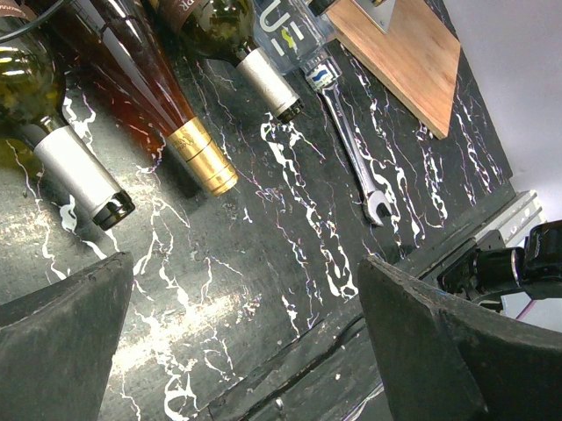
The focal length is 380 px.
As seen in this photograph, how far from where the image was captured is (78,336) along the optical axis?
0.322 feet

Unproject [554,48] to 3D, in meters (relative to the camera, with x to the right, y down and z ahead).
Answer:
(0.462, -0.275, 0.680)

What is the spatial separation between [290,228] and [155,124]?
0.175 metres

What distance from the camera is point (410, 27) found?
2.024ft

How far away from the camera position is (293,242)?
40.2 cm

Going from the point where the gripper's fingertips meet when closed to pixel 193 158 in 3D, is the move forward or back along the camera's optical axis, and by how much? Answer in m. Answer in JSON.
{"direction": "forward", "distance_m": 0.152}

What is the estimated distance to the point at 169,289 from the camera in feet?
1.019

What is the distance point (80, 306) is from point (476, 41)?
2.772 ft

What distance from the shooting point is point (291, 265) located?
393mm

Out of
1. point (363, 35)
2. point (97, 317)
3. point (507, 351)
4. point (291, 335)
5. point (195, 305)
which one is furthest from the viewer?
point (363, 35)

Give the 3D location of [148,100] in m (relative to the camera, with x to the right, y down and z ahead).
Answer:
(-0.102, -0.085, 0.285)

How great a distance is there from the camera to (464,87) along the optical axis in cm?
71.2

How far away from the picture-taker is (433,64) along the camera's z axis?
2.091 ft

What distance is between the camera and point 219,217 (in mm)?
354

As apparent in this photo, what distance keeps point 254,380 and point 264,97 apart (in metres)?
0.259

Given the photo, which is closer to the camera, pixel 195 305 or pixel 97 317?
pixel 97 317

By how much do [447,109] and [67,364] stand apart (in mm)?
663

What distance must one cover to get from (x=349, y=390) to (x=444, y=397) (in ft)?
1.175

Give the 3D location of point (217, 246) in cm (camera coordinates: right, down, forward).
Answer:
(-5.9, 3.3, 34.6)

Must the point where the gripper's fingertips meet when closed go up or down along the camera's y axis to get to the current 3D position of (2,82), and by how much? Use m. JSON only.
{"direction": "up", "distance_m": 0.094}

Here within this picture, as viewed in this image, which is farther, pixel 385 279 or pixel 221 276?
pixel 221 276

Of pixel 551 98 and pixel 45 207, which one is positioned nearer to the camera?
pixel 45 207

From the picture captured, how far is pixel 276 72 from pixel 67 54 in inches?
6.98

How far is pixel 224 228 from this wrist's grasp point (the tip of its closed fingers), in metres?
0.209

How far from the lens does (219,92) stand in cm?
38.3

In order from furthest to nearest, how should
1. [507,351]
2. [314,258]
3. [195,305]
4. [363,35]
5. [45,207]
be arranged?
1. [363,35]
2. [314,258]
3. [195,305]
4. [45,207]
5. [507,351]

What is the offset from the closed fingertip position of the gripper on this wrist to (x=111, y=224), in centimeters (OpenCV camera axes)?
(-9.8, -1.0, 9.4)
